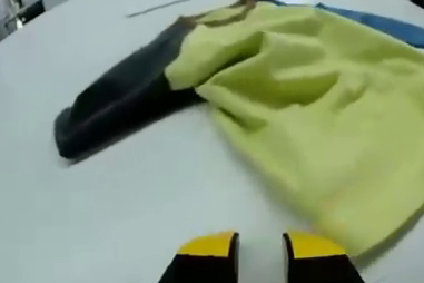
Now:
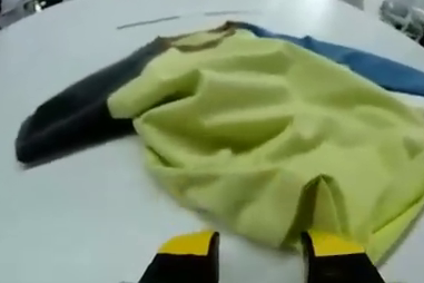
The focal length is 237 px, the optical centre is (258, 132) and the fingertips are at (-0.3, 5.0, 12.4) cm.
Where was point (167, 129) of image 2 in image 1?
[239, 90]
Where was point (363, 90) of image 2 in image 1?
[387, 45]
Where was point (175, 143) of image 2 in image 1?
[250, 101]
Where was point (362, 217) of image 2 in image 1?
[410, 156]
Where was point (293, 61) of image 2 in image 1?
[322, 24]
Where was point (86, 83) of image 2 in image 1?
[124, 67]
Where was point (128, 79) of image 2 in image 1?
[168, 56]
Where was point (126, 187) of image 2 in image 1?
[199, 156]
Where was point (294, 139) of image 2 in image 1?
[346, 91]
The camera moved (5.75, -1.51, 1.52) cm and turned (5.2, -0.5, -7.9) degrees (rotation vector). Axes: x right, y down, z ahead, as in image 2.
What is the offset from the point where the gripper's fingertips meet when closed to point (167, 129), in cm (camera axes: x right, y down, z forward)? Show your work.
Match in image 1: (239, 90)
Lens distortion: small
With the camera's turn undone = (239, 90) rotated by (-5.2, 0.5, 7.9) degrees = (246, 110)
Parallax in x = 246 − 167 = 79 px
Pixels from centre = 246 − 258 = -12 px
Depth = (focal length × move right − pixels from centre × move ahead) ÷ parallax = (237 × 5.75 − (-12) × 1.52) ÷ 79 = (1362.75 − (-18.24)) ÷ 79 = 1380.99 ÷ 79 = 17.5 cm
Right of the camera ≈ -7.1 cm
Down from the camera ≈ -0.2 cm
Offset = (right, down, depth) − fingertips = (-7.1, -0.2, 17.5) − (-0.3, 5.0, 12.4) = (-6.8, -5.2, 5.1) cm
Between the fingers? no
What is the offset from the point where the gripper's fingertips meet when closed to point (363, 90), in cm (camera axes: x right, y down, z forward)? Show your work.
Match in image 1: (387, 45)
Lens distortion: too large to triangulate
Depth ≈ 23.5 cm
Right of the camera ≈ 11.3 cm
Down from the camera ≈ -4.5 cm
Offset = (right, down, depth) − fingertips = (11.3, -4.5, 23.5) − (-0.3, 5.0, 12.4) = (11.6, -9.5, 11.1) cm
Between the fingers? no
